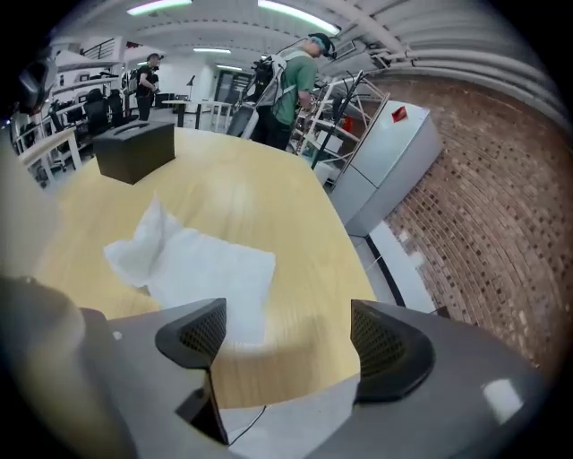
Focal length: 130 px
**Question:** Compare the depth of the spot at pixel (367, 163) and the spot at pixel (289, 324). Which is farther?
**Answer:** The spot at pixel (367, 163).

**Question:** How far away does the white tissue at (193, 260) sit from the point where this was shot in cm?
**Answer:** 11.4 centimeters.

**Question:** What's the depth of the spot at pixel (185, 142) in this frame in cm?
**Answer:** 26.3 centimeters.

